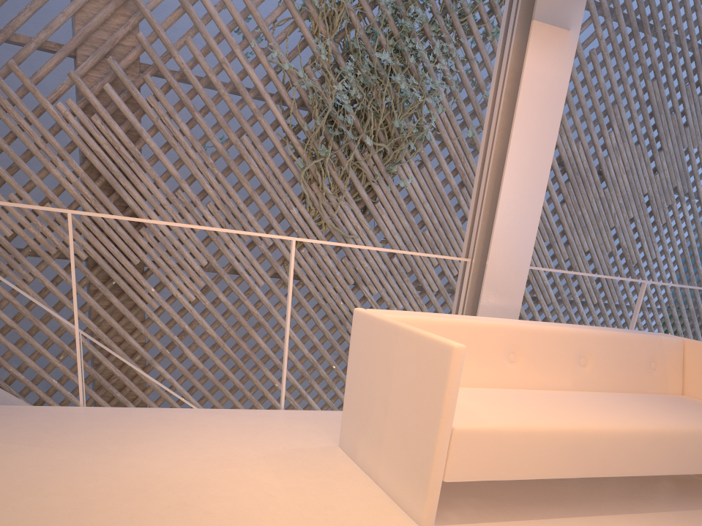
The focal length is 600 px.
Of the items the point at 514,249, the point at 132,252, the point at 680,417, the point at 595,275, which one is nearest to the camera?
the point at 680,417

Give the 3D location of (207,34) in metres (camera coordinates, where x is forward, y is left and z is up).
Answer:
(3.10, 0.61, 0.89)

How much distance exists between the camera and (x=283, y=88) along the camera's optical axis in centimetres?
326

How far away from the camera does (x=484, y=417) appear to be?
3.73ft

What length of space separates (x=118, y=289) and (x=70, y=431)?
170 centimetres

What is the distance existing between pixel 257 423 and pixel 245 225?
168 cm

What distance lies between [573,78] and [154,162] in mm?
2398

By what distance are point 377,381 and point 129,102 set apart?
218 cm

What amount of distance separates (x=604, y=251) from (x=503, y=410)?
340 cm

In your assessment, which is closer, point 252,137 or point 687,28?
point 252,137

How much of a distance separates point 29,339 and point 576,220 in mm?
3218

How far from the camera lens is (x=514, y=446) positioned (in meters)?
1.11

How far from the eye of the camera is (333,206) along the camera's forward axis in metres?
3.42

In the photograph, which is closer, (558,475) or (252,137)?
(558,475)

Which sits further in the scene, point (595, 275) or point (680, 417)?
point (595, 275)

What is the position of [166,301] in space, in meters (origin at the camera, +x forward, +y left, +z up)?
(3.11, 0.90, -0.18)

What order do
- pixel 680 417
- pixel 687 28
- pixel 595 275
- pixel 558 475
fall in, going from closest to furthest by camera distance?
pixel 558 475 < pixel 680 417 < pixel 595 275 < pixel 687 28

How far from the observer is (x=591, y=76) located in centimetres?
415

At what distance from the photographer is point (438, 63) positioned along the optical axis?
369 centimetres

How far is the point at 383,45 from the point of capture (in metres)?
3.48

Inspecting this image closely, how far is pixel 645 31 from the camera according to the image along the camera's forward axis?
424 cm

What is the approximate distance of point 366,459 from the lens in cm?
134

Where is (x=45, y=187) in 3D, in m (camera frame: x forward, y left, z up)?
(2.81, 1.27, 0.29)
